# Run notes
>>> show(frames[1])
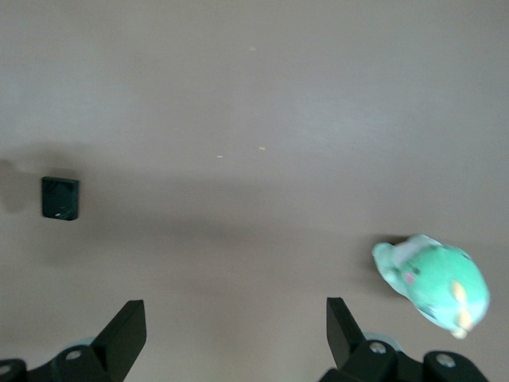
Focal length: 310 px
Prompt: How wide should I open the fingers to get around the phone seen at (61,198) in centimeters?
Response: 7.6

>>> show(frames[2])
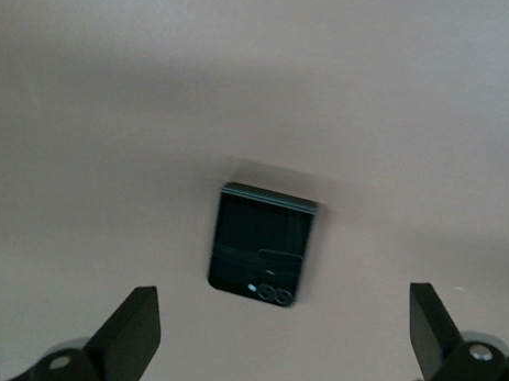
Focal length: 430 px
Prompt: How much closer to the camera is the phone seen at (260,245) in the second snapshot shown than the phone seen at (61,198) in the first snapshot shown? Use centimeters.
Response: 30.4

